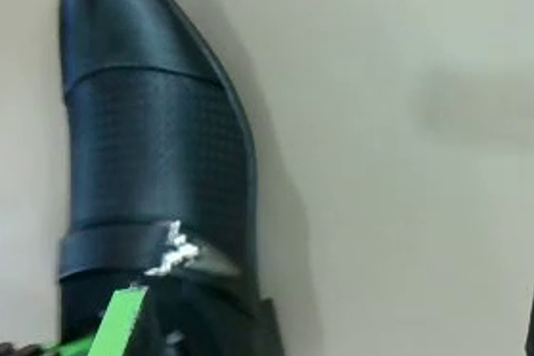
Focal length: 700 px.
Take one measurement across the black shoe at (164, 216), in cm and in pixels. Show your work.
Physical size ~ 10.0 cm
Edge pixels: (65, 232), (254, 203)
Apparent size = sqrt((254 - 65)**2 + (232 - 203)**2) = 191 px
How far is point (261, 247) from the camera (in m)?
0.390
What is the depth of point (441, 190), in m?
0.355
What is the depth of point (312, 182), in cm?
37.5
